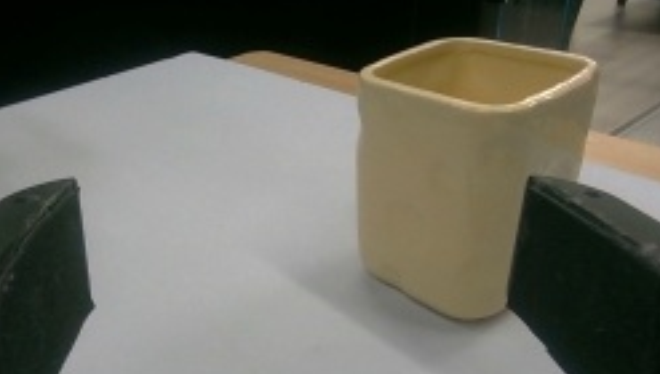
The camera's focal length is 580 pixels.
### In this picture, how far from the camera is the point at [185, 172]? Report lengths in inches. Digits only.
17.3

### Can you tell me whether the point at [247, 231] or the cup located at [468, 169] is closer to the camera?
cup located at [468, 169]

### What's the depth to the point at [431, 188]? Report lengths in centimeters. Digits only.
25.2

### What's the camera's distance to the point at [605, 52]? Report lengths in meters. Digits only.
2.847

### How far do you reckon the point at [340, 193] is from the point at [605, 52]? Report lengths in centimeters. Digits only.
280.2

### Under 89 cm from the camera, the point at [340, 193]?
Yes.

